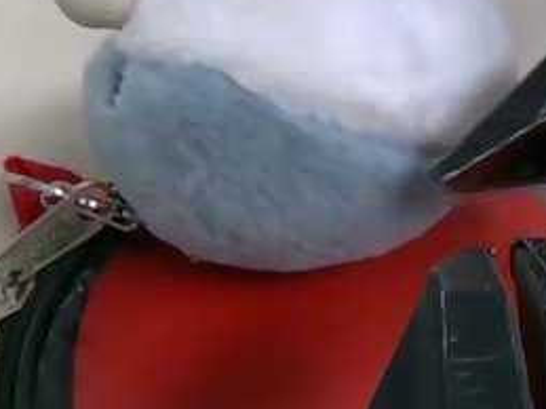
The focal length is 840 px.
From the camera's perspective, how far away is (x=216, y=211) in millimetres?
143

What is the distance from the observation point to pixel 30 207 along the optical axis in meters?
0.18

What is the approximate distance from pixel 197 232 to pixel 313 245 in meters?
0.02

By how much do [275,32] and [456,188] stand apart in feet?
0.12

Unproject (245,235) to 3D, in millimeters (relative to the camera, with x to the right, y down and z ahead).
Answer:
(-4, 5, 145)

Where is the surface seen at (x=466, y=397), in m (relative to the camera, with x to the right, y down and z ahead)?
(0.015, 0.015, 0.065)

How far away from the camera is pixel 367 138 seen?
0.429 feet

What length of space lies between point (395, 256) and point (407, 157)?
0.144 feet

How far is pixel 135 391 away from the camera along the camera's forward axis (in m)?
0.15

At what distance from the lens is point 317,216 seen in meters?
0.14

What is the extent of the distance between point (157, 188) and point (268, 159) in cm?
2.1

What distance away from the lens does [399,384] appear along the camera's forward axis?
0.07 m

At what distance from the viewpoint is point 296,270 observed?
169mm

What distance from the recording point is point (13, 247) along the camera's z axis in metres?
0.17

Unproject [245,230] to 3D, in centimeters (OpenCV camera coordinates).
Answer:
(-0.4, 0.4, 14.4)

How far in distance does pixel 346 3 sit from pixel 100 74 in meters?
0.04

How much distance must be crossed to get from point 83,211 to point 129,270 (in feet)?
0.05

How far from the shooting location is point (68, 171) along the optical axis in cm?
19.2
